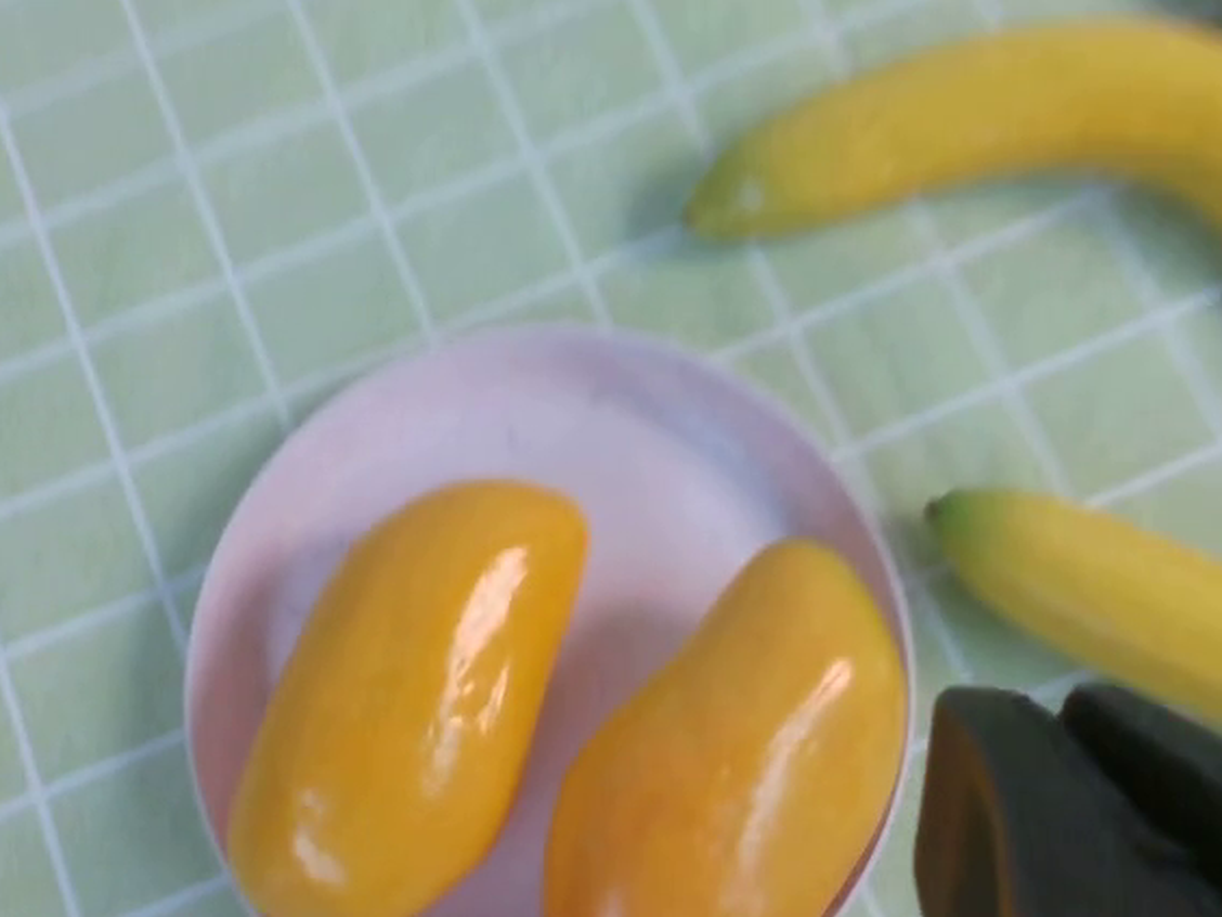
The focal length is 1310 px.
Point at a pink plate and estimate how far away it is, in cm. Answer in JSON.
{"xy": [685, 469], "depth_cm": 36.3}
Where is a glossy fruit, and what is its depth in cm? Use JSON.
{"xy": [720, 811], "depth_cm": 28.0}
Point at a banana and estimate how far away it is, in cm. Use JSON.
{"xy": [1134, 603], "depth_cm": 31.9}
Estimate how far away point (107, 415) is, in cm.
38.0
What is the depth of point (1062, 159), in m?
0.35
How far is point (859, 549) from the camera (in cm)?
34.0
